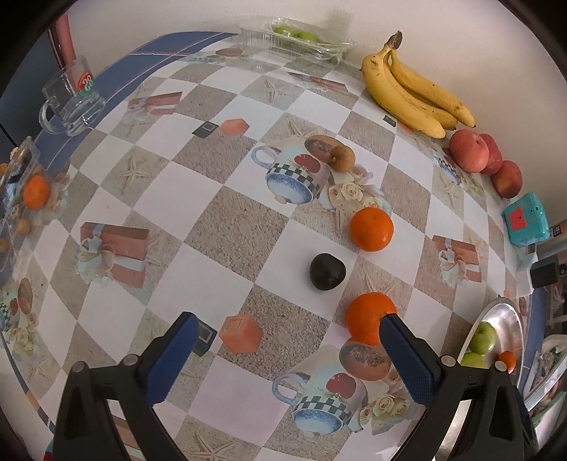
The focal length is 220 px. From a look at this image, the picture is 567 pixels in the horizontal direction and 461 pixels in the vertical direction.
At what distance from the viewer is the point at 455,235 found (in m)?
0.206

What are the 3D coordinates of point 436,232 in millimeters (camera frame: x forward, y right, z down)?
(201, 166, -20)

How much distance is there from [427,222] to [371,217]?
0.327 ft

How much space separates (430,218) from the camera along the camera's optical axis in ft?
0.671

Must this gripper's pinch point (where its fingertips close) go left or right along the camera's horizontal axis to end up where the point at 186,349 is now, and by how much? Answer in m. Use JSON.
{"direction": "left", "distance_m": 0.047}

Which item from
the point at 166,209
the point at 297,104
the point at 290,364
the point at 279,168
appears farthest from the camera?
the point at 297,104

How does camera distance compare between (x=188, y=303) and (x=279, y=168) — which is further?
(x=279, y=168)

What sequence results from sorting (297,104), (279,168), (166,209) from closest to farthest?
(166,209)
(279,168)
(297,104)

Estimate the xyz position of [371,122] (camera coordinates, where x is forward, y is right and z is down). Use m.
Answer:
(0.233, 0.109, -0.165)

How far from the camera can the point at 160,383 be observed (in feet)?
0.199

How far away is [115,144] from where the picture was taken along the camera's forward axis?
0.177 meters

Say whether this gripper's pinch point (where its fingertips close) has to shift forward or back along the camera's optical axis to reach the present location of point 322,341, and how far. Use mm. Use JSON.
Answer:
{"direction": "forward", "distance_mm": 24}

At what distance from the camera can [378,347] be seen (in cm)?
15.9

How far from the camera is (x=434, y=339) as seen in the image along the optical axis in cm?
16.7

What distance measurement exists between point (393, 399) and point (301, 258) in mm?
156

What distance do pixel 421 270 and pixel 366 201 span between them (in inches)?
3.46

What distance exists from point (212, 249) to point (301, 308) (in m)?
0.082

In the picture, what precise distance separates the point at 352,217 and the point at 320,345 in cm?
10.4

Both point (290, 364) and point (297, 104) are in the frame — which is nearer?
point (290, 364)

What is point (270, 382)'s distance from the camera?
0.457 feet

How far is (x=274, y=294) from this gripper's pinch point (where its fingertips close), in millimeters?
31

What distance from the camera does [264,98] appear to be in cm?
21.9

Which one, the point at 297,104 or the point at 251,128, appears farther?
the point at 297,104

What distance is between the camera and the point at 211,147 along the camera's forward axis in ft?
0.623

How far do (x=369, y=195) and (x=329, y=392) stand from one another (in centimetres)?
18.1

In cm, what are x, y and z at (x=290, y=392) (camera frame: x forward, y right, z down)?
(13.9, 0.3, 10.7)

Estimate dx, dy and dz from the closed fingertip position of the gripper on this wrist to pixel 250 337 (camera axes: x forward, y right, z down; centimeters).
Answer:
(1.7, -2.6, 2.9)
